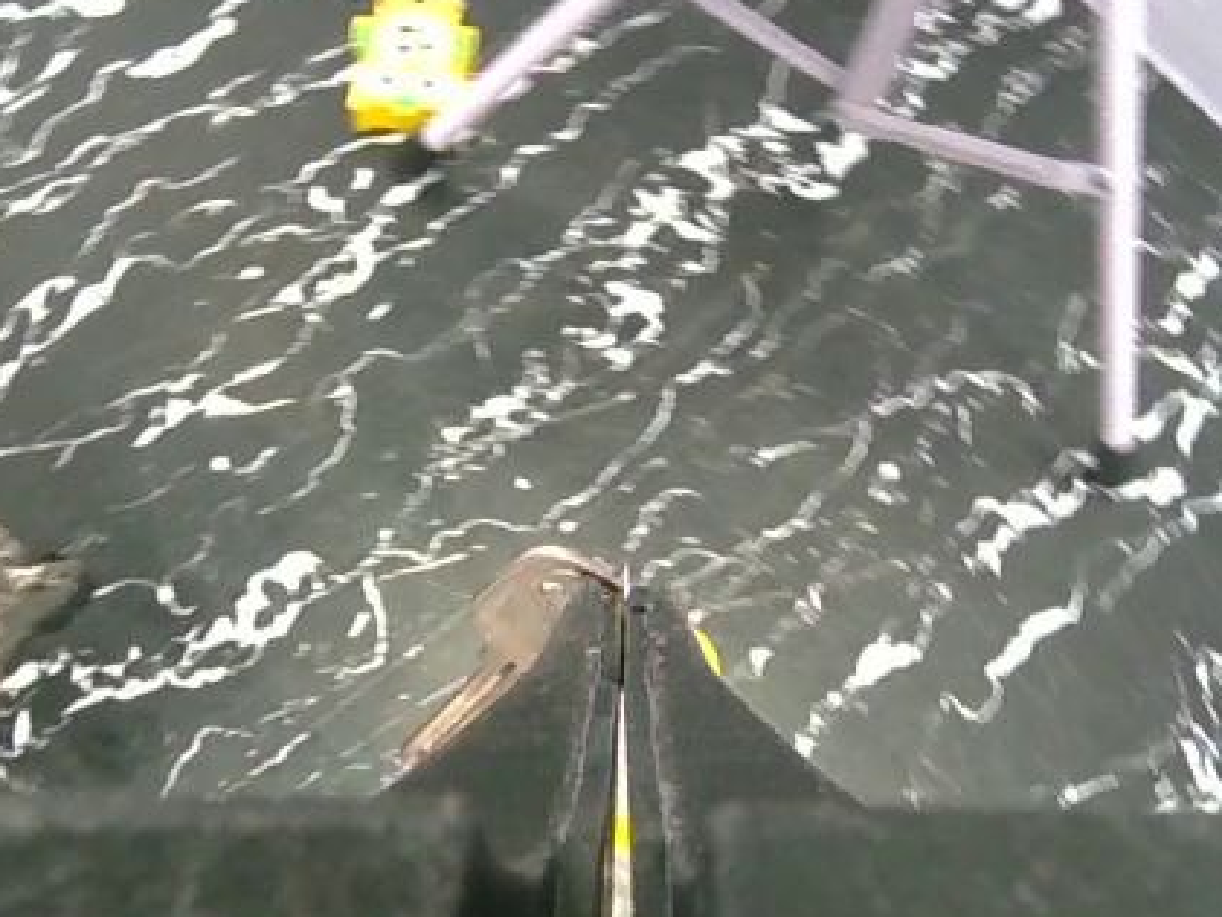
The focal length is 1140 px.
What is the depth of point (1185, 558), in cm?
51.2
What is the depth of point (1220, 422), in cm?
53.8
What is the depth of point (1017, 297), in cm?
54.9
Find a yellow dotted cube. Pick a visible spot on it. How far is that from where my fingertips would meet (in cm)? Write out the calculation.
Where the fingertips would meet: pixel (625, 607), depth ≈ 14.9 cm
Yellow dotted cube: pixel (413, 44), depth ≈ 53.5 cm
Ahead = object depth - fingertip depth = 53.5 - 14.9 = 38.6 cm
Right of the fingertips ≈ -10.4 cm
Down from the fingertips ≈ -21.3 cm
Total distance = √(ahead² + right² + down²) = √(38.6² + (-10.4)² + (-21.3)²) = 45.3 cm
